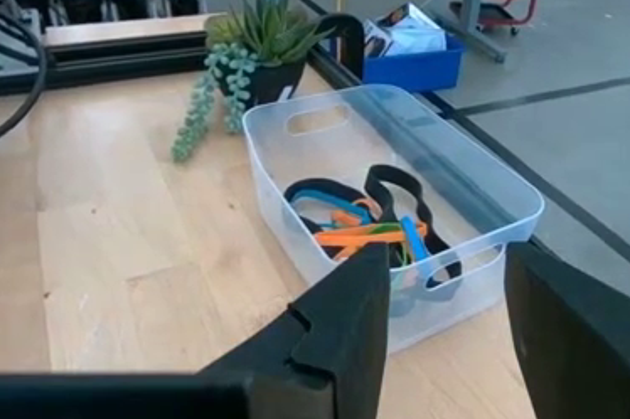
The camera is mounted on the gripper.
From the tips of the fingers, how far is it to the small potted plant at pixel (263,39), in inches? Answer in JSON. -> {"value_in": 17.6}
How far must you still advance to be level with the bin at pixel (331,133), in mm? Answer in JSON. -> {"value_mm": 353}
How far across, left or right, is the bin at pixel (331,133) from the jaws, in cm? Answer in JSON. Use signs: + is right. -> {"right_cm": -6.4}
